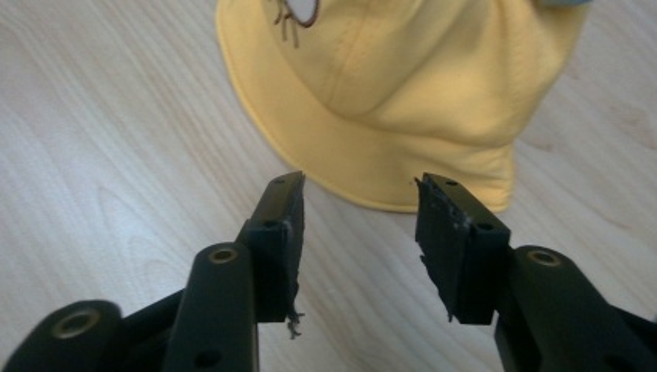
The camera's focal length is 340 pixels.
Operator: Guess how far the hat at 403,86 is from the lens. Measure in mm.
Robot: Maybe 135 millimetres.
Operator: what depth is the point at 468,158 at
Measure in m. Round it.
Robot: Roughly 0.16 metres from the viewpoint.
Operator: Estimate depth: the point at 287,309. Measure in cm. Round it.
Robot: 8 centimetres, roughly.
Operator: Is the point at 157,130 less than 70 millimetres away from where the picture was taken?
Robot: no
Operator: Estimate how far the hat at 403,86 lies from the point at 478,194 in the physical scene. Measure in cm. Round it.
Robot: Approximately 7 centimetres.
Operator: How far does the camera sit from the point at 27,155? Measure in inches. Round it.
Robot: It's roughly 7 inches from the lens.
